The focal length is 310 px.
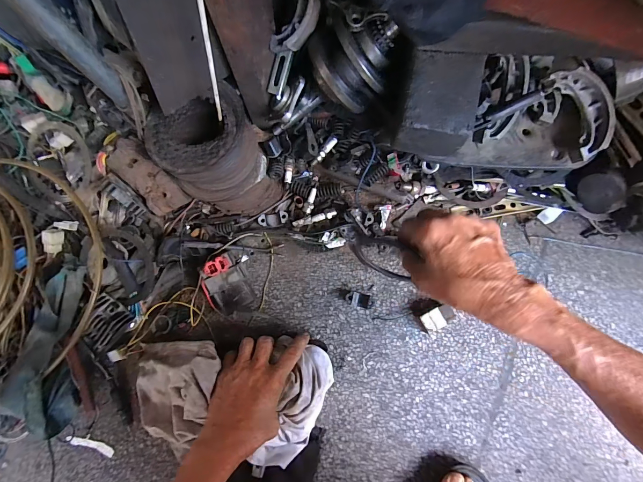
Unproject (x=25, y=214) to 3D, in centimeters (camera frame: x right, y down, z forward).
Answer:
(-41.9, -3.7, 43.4)

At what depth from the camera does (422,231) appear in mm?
281

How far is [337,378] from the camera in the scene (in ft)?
1.470

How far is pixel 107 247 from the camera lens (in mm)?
424

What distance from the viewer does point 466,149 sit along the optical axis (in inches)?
15.44

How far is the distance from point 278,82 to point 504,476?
0.597 m

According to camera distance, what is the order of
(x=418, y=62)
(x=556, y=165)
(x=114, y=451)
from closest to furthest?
(x=418, y=62) < (x=556, y=165) < (x=114, y=451)

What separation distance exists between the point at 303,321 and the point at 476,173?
0.329m

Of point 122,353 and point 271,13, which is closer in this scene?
point 271,13

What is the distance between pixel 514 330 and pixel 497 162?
229mm

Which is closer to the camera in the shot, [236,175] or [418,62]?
[418,62]

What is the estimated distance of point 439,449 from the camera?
43.4cm

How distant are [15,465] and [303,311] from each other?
462mm

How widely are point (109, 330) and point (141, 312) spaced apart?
4.3 cm

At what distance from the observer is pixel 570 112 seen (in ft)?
1.214

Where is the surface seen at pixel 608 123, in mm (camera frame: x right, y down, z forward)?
(310, -127, 353)

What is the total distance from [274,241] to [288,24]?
0.272 m

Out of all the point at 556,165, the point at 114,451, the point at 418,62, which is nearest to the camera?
the point at 418,62

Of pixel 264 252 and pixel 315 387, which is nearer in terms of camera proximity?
pixel 315 387

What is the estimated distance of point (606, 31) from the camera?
0.222 meters

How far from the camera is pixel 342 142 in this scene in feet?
1.550

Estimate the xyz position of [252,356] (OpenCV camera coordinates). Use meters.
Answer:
(-0.086, 0.143, 0.381)

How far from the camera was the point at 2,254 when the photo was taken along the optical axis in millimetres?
417
